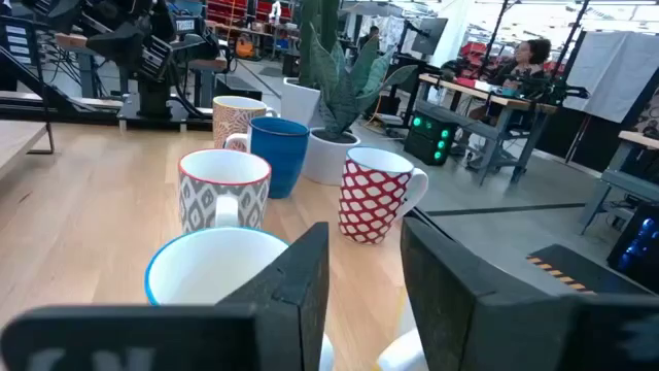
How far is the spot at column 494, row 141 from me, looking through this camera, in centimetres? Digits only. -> 310.3
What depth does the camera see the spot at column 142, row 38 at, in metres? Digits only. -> 0.484
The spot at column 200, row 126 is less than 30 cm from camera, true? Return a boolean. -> False
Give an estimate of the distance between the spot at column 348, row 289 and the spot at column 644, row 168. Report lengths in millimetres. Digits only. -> 3097
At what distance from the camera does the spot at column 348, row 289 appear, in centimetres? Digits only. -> 34.1
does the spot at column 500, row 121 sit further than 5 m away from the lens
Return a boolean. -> False
